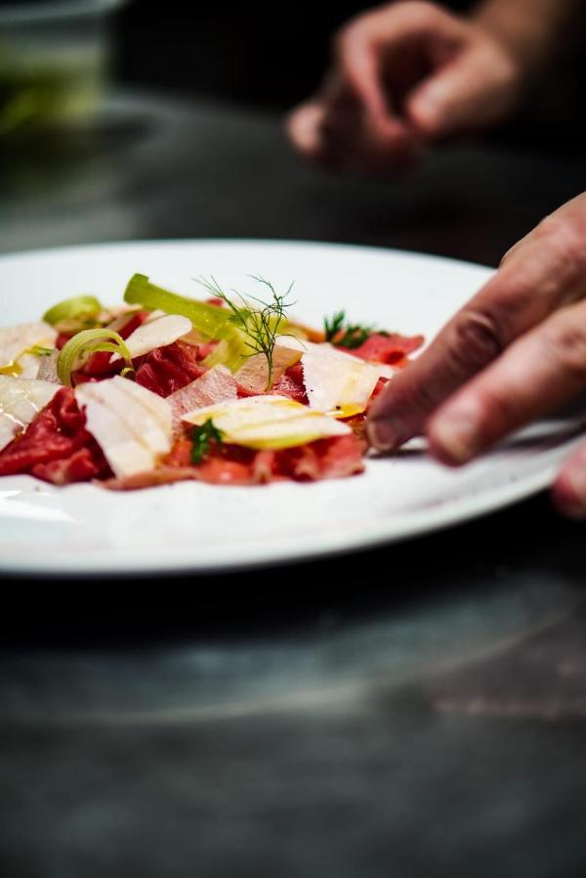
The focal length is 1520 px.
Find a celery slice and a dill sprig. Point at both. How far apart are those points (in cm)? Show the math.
Celery slice: at (180, 305), depth: about 51.4 cm
Dill sprig: at (255, 316), depth: about 50.0 cm
Offset in the image plane: about 2.6 cm
Depth offset = 51.4 - 50.0 = 1.4 cm
Distance = sqrt(offset in the image plane^2 + depth offset^2) = sqrt(2.6^2 + 1.4^2) = 3.0 cm
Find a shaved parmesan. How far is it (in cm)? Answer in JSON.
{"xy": [269, 421], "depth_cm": 45.2}
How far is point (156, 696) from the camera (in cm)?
37.6
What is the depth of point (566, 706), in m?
0.373
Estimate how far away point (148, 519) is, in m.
0.417
